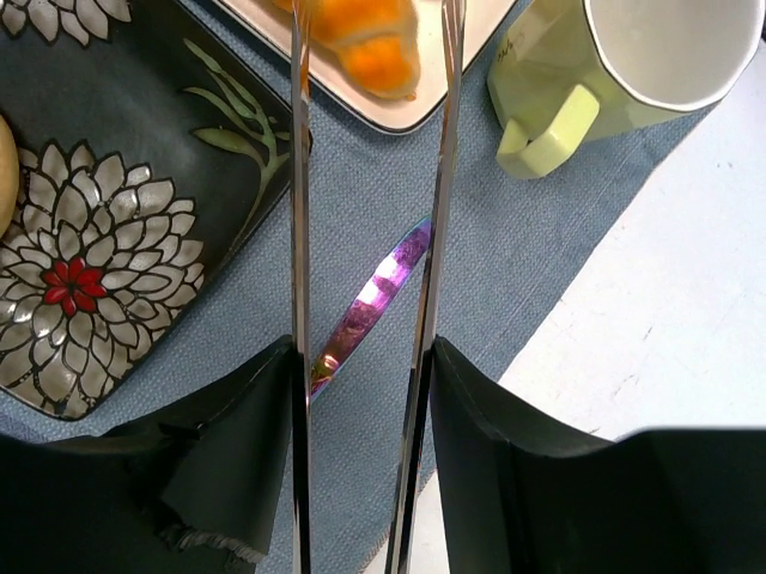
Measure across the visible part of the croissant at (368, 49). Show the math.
True size ≈ 4.3 cm
Endpoints: (329, 49), (417, 49)
Apparent size = 417 − 329 = 88 px
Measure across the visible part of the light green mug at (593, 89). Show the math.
True size ≈ 11.1 cm
Endpoints: (490, 89), (729, 89)
Apparent size = 729 − 490 = 239 px
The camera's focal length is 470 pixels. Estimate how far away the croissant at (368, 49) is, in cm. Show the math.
Depth = focal length × true size ÷ apparent size = 470 × 4.3 ÷ 88 = 23.0 cm
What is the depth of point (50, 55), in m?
0.224
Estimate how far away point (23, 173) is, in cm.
22.7
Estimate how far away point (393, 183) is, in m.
0.270
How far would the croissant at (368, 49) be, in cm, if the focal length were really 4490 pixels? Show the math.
Depth = focal length × true size ÷ apparent size = 4490 × 4.3 ÷ 88 = 219.4 cm
